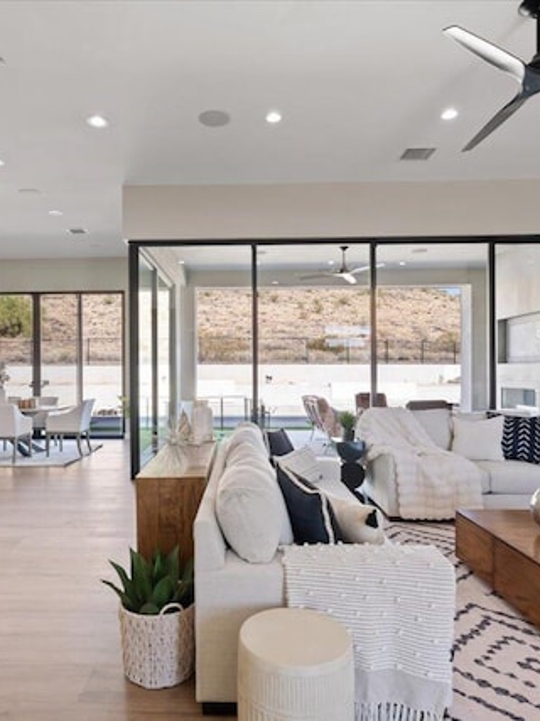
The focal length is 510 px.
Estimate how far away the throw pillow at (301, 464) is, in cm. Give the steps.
Opposite edges: (274, 457), (319, 483)
Actual span ≈ 32.7 cm
Span in the image = sqrt((319 - 274)^2 + (483 - 457)^2) = 52 px
Distance = focal length * actual span / span in the image = 510 * 32.7 / 52 = 320.7 cm
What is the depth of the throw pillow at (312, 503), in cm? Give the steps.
Opposite edges: (277, 461), (299, 545)
Actual span ≈ 36.8 cm
Span in the image = sqrt((299 - 277)^2 + (545 - 461)^2) = 87 px
Distance = focal length * actual span / span in the image = 510 * 36.8 / 87 = 215.7 cm
